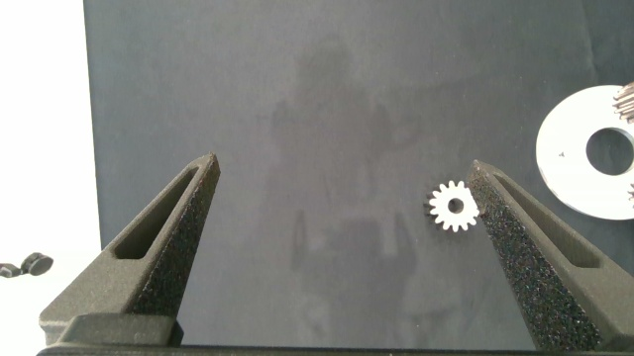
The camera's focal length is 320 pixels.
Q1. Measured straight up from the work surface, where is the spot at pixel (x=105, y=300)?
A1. 30.2 centimetres.

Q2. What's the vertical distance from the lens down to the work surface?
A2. 36.4 centimetres.

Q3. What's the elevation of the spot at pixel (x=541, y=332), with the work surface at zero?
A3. 27.2 centimetres.

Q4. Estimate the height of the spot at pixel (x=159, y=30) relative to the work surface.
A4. 0.0 centimetres.

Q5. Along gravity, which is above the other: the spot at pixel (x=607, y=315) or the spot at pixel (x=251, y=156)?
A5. The spot at pixel (x=607, y=315).

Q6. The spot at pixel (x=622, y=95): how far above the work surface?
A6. 1.5 centimetres.

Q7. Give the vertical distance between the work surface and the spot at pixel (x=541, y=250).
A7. 27.5 centimetres.

